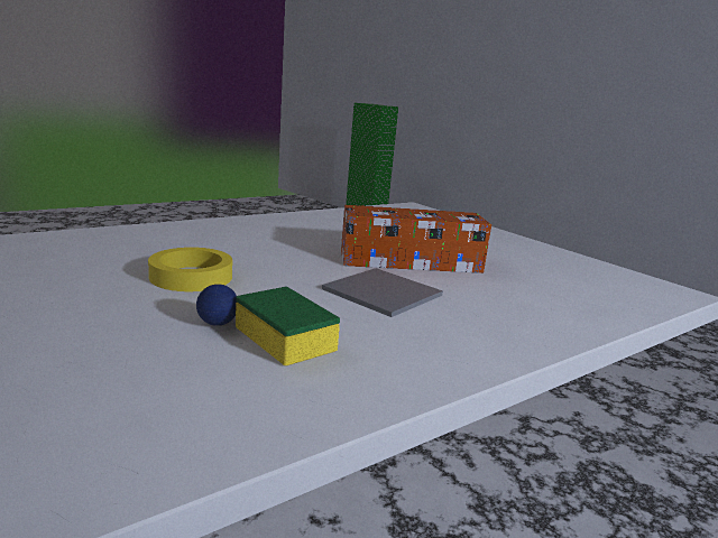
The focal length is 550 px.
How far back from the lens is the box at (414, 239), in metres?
0.776 m.

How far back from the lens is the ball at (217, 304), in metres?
0.536 m.

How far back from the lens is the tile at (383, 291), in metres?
0.676 m.

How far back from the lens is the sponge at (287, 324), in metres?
0.493 m.

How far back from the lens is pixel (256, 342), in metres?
0.525 m.

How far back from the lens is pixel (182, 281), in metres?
0.634 m.

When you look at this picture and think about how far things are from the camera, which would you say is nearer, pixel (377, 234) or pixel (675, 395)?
Pixel (377, 234).

